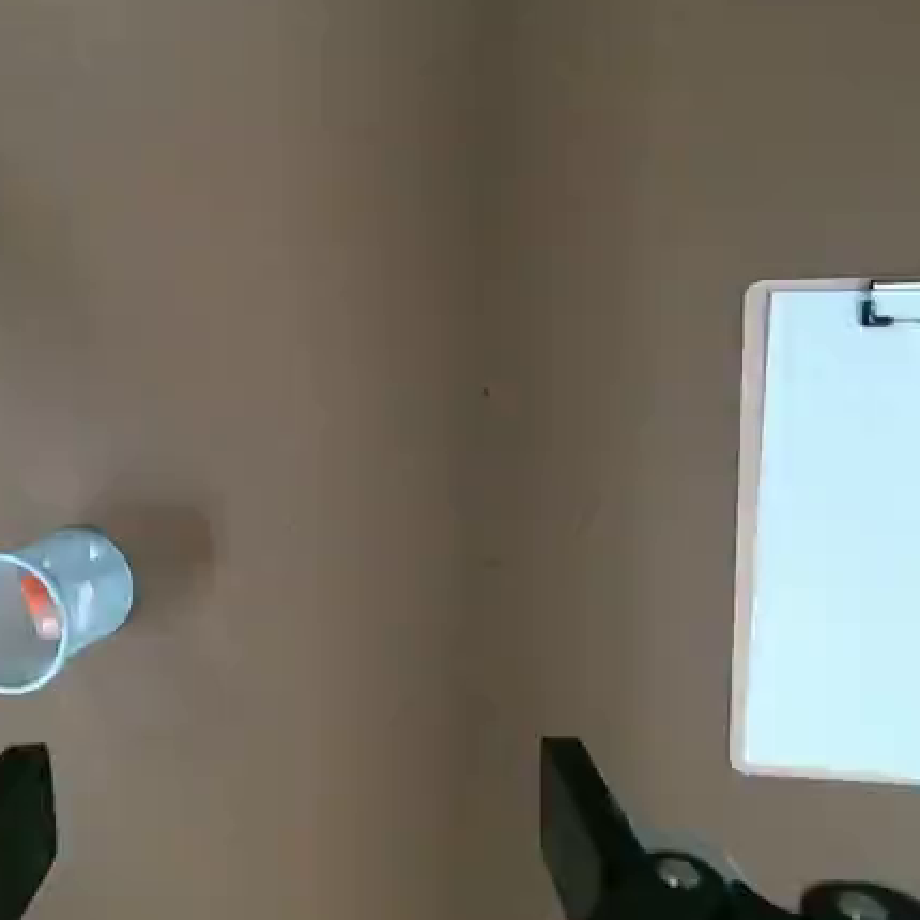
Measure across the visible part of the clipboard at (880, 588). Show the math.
Physical span ≈ 31.0 cm
Endpoints: (880, 281), (880, 784)
Apparent span = 784 − 281 = 503 px
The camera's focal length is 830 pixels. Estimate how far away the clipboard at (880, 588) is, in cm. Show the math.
Depth = focal length × physical span ÷ apparent span = 830 × 31.0 ÷ 503 = 51.2 cm
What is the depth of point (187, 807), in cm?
60.5
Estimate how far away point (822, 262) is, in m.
0.491
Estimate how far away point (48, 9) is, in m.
0.567
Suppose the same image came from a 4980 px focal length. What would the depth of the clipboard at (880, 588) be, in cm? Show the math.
Depth = focal length × physical span ÷ apparent span = 4980 × 31.0 ÷ 503 = 306.9 cm
